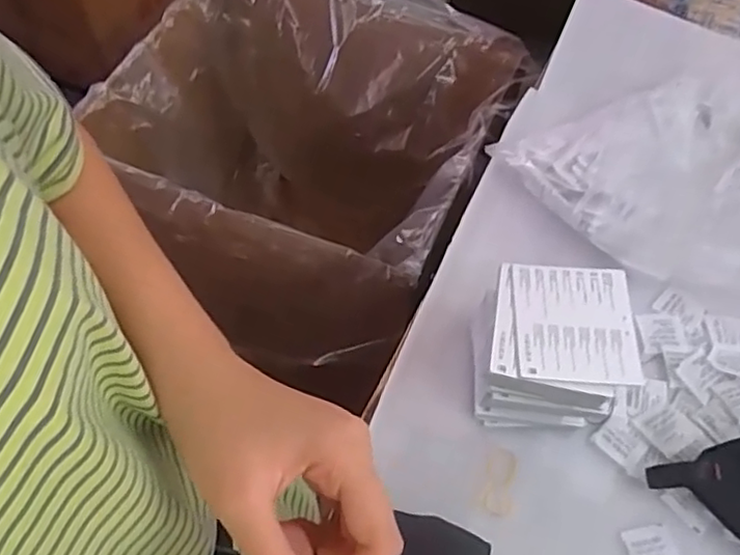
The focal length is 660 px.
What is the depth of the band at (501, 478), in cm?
53.6
